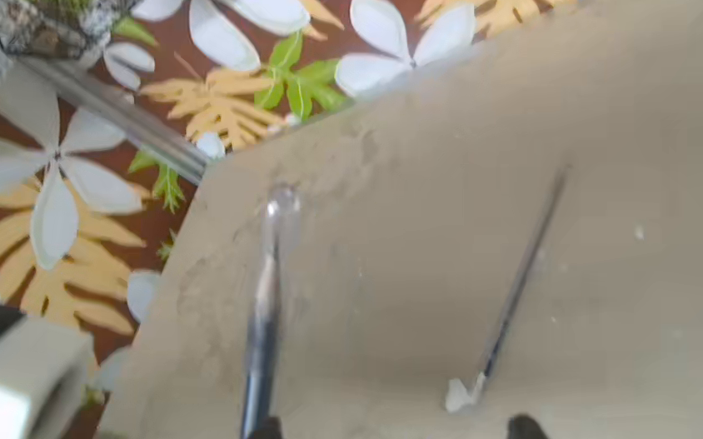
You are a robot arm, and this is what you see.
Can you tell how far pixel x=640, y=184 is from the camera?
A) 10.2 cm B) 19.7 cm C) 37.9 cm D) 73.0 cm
C
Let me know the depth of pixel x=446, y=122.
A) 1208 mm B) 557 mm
B
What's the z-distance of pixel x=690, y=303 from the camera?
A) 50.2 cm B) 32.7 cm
B
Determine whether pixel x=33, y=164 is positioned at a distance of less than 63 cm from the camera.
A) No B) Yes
A
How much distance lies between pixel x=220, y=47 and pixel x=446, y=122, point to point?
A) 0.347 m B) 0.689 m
A
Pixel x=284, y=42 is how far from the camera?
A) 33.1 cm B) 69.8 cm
B
